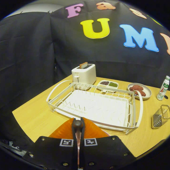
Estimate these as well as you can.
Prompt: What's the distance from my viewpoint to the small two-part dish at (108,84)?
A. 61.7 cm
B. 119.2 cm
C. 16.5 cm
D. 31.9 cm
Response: A. 61.7 cm

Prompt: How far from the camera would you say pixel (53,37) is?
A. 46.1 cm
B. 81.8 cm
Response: B. 81.8 cm

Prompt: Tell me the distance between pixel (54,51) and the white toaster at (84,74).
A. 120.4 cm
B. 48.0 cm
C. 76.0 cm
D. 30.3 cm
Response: C. 76.0 cm

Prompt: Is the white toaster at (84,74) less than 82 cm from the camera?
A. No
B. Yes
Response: B. Yes

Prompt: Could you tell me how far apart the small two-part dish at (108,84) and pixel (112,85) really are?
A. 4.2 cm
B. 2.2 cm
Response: A. 4.2 cm

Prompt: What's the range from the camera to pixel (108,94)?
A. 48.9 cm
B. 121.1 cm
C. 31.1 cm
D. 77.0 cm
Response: A. 48.9 cm

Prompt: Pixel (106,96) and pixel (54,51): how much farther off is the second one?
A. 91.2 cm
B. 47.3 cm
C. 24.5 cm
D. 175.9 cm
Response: B. 47.3 cm

